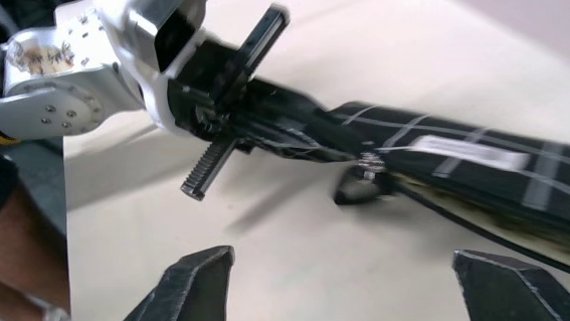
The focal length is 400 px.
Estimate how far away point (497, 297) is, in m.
0.08
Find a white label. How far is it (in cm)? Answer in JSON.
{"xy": [485, 155], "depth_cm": 19.3}
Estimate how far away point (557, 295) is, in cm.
7.1
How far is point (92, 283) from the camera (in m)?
0.26
